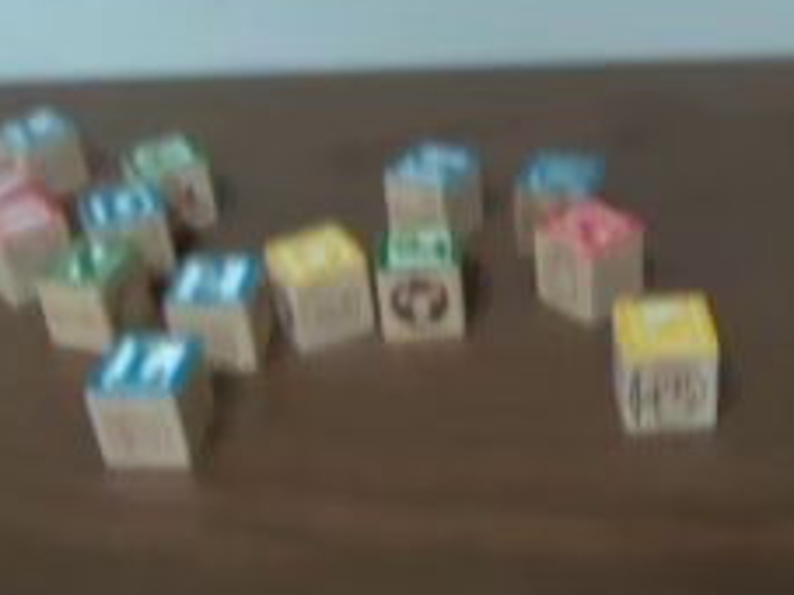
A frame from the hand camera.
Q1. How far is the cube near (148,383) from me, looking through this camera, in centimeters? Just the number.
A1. 35.1

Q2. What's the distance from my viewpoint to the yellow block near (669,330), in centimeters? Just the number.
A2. 35.7

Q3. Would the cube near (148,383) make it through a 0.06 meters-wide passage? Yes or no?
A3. Yes

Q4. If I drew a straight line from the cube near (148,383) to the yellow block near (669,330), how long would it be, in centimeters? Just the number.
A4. 16.3

